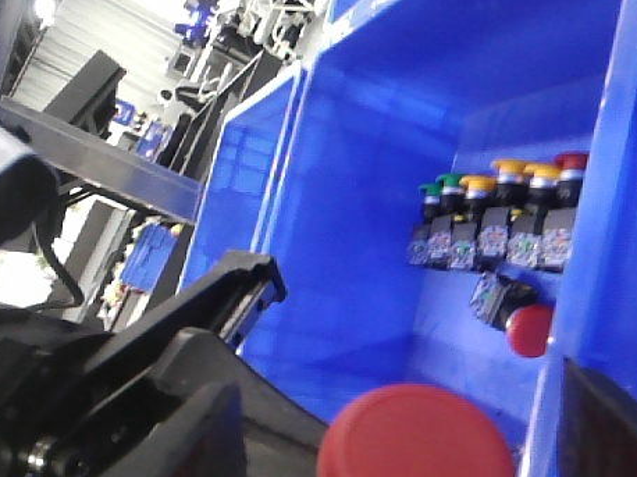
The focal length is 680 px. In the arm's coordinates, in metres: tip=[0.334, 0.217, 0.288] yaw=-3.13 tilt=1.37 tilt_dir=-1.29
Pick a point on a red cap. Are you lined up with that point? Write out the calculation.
Red cap: at (413, 466)
Spot straight below the gripper: (496, 465)
Error right in the image ≈ -0.010 m
Error up in the image ≈ 0.000 m
Image right, in the arm's axes = (cos(yaw), sin(yaw)) = (cos(-3.13), sin(-3.13)) = (-1.000, -0.012)
Image up, in the arm's axes = (-sin(yaw), cos(yaw)) = (0.012, -1.000)
Move = error right · image right + error up · image up = -0.010 · (-1.000, -0.012) + 0.000 · (0.012, -1.000) = (0.010, 0.000) m
New position = tip + move = (0.334, 0.217) + (0.010, 0.000) = (0.344, 0.217) m
Distance to move = √(0.010² + 0.000²) = 0.010 m
Lined up (within 0.02 m)? 0.010 < 0.02, so yes
